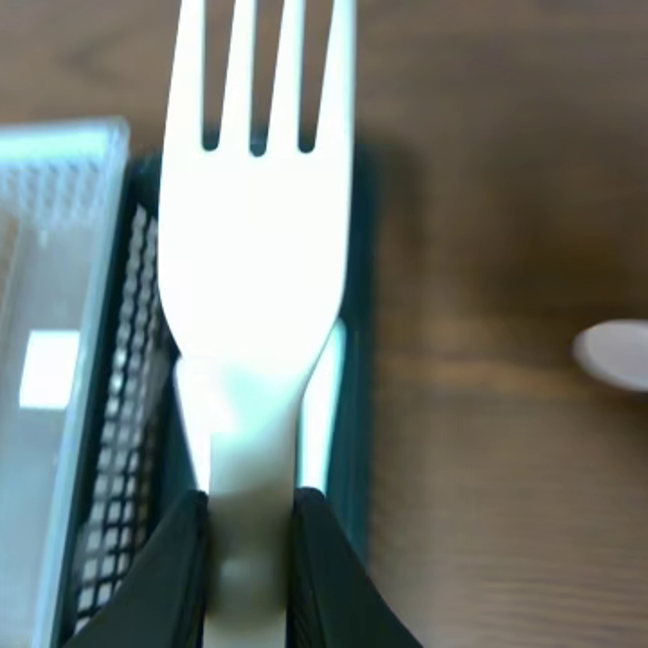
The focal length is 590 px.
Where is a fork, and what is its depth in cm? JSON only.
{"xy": [252, 249], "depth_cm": 8.6}
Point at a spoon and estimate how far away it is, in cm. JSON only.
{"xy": [643, 357], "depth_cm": 29.3}
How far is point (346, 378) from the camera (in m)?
0.314
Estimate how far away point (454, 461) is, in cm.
30.1
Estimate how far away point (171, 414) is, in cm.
33.4
